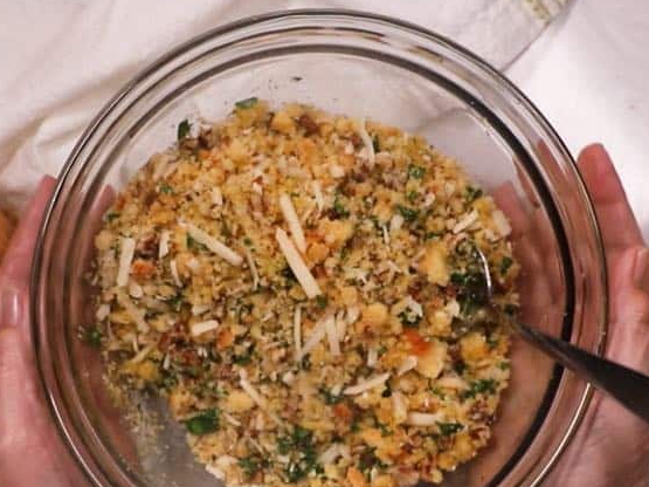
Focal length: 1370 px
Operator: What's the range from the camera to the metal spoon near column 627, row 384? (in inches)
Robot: 21.6
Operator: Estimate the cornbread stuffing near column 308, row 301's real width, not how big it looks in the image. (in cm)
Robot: 19.3
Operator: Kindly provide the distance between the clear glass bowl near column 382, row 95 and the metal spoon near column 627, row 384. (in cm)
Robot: 20.5
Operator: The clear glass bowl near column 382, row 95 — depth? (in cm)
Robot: 66.9
